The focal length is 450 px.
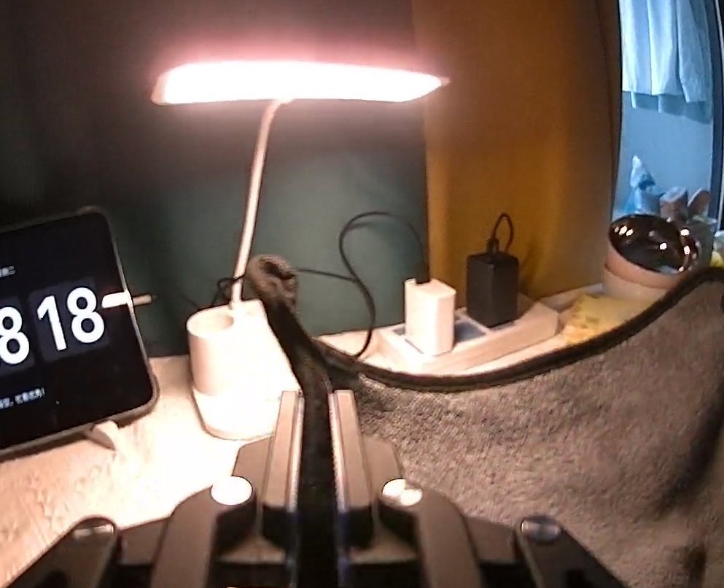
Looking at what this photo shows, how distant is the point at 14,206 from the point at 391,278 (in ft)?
1.208

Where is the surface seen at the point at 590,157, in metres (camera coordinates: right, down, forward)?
(0.263, -0.152, 0.443)

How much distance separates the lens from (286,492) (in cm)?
7.8

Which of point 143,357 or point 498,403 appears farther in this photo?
point 143,357

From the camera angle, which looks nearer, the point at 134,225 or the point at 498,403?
the point at 498,403

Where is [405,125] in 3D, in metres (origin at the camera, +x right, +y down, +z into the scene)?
(0.043, -0.158, 0.398)

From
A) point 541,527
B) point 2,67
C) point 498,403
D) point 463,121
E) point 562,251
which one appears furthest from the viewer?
point 562,251

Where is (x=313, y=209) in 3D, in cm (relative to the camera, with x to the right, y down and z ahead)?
(-4.2, -7.5, 38.8)

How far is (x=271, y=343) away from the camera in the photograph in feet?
1.169

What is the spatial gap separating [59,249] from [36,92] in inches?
5.61

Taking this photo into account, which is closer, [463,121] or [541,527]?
[541,527]

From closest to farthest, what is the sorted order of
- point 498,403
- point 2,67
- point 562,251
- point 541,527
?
point 541,527 → point 498,403 → point 2,67 → point 562,251

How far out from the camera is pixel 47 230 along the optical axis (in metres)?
0.304

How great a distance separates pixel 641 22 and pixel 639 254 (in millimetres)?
1658

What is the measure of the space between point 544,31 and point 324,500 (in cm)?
45.7

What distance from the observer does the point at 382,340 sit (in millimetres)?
435

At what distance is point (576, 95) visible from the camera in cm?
39.9

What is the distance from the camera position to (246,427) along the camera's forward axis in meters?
0.324

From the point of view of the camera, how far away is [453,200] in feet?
1.489

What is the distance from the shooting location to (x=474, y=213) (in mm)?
462

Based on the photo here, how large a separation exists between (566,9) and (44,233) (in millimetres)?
540

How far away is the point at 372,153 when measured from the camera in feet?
1.277

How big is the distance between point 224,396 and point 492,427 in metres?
0.247
